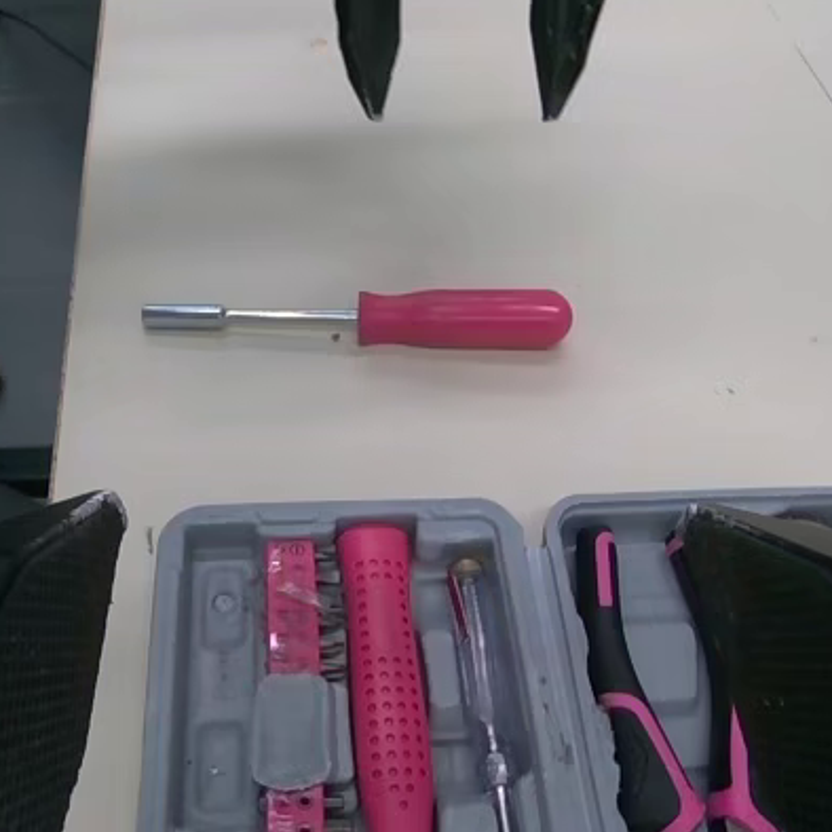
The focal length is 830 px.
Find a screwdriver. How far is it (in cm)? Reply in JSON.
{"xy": [482, 317], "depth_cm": 32.6}
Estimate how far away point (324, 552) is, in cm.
27.3
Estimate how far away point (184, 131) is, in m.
0.409
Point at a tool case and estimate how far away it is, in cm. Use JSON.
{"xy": [229, 733], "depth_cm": 25.0}
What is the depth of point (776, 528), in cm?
8.7
